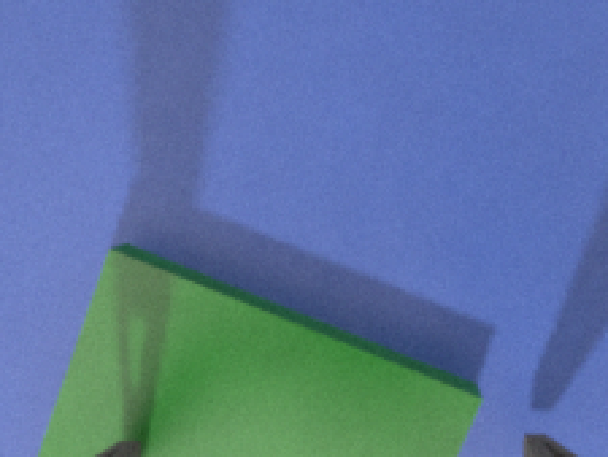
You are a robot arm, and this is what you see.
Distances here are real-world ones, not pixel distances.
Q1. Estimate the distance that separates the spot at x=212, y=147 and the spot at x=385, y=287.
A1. 0.051m

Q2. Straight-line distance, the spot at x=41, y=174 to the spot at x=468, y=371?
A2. 0.109m

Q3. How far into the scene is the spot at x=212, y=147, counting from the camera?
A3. 0.144m

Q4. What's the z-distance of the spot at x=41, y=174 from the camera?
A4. 0.151m

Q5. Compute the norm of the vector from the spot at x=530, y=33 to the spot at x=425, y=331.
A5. 0.070m

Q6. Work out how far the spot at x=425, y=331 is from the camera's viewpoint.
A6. 0.143m

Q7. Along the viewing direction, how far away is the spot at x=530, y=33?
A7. 0.132m

